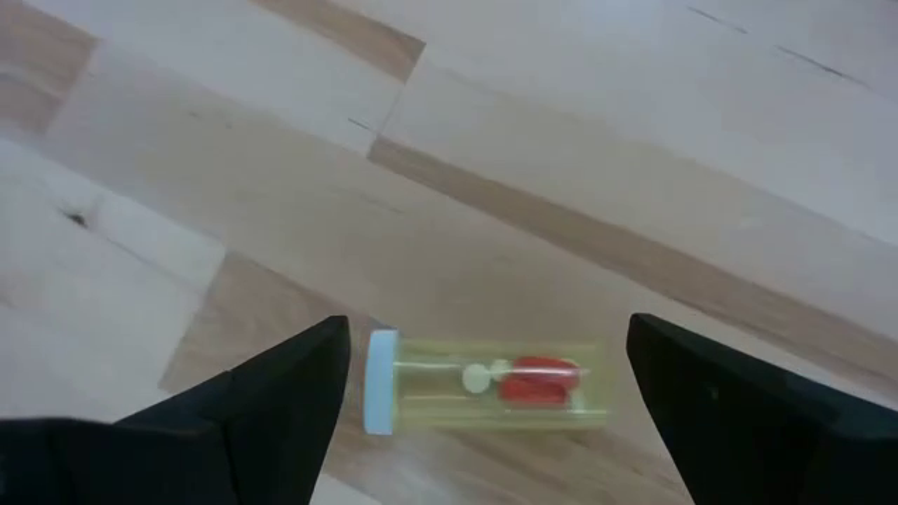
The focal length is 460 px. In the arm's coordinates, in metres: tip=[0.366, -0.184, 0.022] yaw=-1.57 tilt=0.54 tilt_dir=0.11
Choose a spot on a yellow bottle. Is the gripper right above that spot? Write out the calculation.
Yellow bottle: pixel (484, 383)
Where the gripper would land: (492, 337)
Offset right in the picture ≈ -0.003 m
Offset up in the picture ≈ -0.013 m
Picture right, in the arm's axes = (cos(yaw), sin(yaw)) = (cos(-1.57), sin(-1.57)) = (0.001, -1.000)
Picture up, in the arm's axes = (-sin(yaw), cos(yaw)) = (1.000, 0.001)
Move = offset right × picture right + offset up × picture up = -0.003 × (0.001, -1.000) + (-0.013) × (1.000, 0.001) = (-0.013, 0.003) m
Target = tip + move = (0.366, -0.184) + (-0.013, 0.003) = (0.353, -0.181) m
Distance to move = √((-0.013)² + 0.003²) = 0.013 m
Lined up (within 0.02 m)? 0.013 < 0.02, so yes
